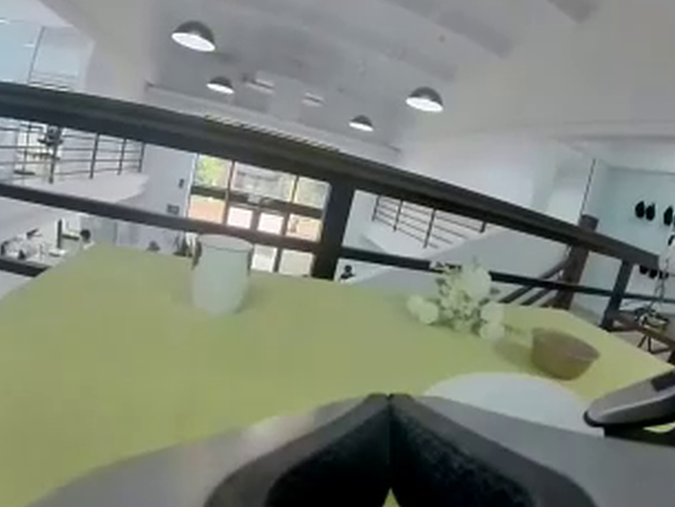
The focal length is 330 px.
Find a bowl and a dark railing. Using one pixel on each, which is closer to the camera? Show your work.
Bowl: pixel (561, 355), depth ≈ 45.2 cm
Dark railing: pixel (275, 153), depth ≈ 68.6 cm
Comparison: 45.2 < 68.6
Answer: bowl
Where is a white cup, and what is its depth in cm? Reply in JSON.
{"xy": [226, 260], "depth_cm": 38.1}
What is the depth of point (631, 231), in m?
4.168
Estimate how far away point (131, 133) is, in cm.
58.1
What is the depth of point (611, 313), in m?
1.319
